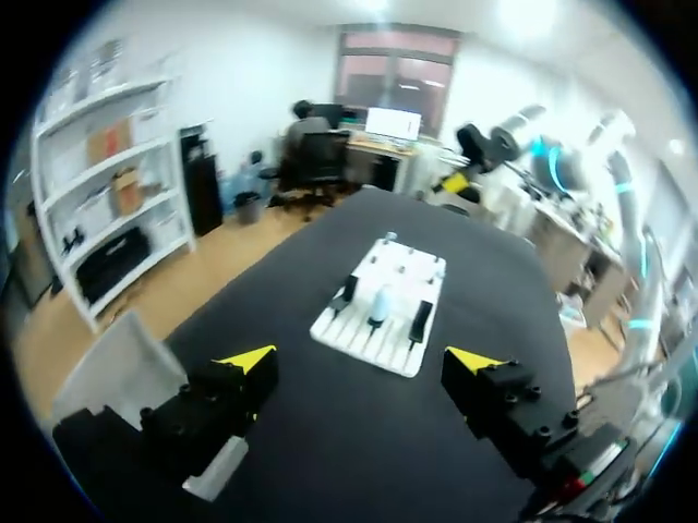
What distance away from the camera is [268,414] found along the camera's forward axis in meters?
0.203

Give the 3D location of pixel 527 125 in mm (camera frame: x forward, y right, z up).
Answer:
(331, 371, 311)

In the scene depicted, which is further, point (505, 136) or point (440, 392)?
point (505, 136)

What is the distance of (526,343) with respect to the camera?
12.50 inches

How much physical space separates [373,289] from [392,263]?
92 mm

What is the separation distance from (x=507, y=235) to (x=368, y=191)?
1.754 ft

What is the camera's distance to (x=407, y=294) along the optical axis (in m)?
0.386

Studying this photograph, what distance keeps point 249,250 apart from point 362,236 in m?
1.441

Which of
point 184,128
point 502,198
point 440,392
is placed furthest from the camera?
point 184,128

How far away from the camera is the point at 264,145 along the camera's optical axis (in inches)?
86.75

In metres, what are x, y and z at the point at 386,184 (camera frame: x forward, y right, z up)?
(2.277, 0.284, 0.853)

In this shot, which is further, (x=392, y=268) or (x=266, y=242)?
(x=266, y=242)

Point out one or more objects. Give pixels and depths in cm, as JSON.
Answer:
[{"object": "case", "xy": [399, 288], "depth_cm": 39.7}]

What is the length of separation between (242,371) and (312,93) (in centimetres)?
340.5

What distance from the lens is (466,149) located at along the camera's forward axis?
36.6 cm

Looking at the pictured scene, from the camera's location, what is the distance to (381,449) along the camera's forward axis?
7.34 inches

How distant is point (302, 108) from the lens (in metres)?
1.714

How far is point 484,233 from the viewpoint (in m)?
0.657
